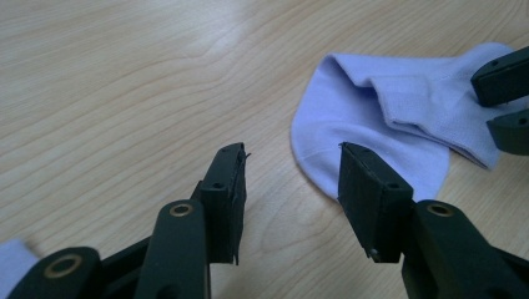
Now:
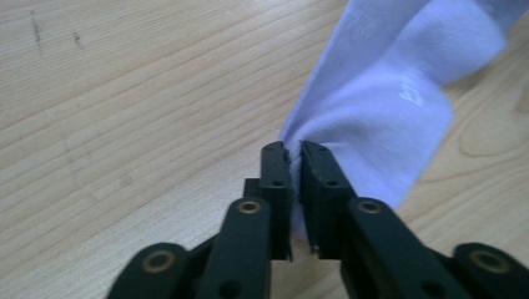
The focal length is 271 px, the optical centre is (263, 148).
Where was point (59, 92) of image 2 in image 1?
out of view
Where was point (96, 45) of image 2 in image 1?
out of view
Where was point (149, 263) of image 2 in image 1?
on the gripper
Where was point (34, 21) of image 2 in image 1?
out of view
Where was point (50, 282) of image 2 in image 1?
out of view
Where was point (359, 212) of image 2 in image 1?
on the gripper
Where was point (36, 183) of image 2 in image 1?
out of view
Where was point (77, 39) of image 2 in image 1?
out of view
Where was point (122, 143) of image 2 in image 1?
out of view
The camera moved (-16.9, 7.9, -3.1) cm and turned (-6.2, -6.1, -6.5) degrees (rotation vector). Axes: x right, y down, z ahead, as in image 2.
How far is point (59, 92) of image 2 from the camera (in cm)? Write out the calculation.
Match in image 1: out of view, so can't triangulate
Depth by eye ≈ 14.2 cm
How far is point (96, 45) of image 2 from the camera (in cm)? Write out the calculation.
Match in image 1: out of view, so can't triangulate
Depth by eye ≈ 15.5 cm
